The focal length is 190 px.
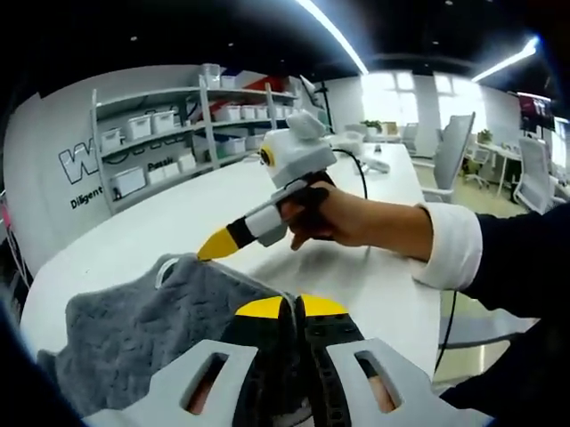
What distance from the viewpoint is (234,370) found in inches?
1.87

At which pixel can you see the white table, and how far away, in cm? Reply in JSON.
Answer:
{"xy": [374, 284], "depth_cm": 18.4}

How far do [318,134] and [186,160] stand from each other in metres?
2.66

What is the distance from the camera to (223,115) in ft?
8.67

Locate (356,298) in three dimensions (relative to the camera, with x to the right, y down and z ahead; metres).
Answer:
(0.071, 0.089, 0.172)

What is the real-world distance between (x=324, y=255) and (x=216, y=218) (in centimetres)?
28.0

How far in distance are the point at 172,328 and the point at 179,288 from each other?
0.05 m

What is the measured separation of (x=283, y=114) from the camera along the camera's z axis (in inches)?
146.63

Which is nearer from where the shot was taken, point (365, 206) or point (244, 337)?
point (244, 337)

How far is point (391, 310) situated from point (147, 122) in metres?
2.42

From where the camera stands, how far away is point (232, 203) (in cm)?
50.7

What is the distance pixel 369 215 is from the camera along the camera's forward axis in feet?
0.64

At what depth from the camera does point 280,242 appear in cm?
29.5

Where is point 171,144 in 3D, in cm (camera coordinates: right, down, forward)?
(-178.6, -104.5, 234.1)

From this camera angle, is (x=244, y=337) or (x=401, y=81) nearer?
(x=244, y=337)

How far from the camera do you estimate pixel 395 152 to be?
3.112ft

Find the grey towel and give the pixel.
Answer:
(134, 330)

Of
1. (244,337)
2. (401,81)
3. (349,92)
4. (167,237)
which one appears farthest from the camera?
(349,92)

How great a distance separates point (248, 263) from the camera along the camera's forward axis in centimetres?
25.6
